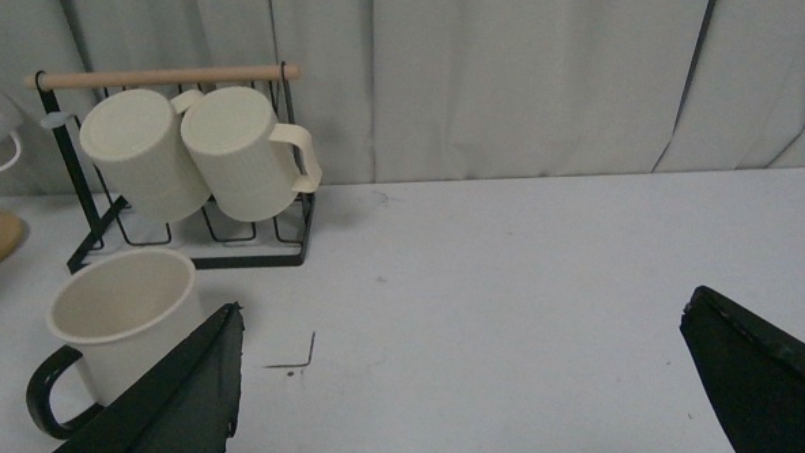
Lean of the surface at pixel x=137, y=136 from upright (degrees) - 60°
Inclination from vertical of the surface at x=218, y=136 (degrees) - 64°
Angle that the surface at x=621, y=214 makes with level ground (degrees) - 0°
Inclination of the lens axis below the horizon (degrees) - 35°
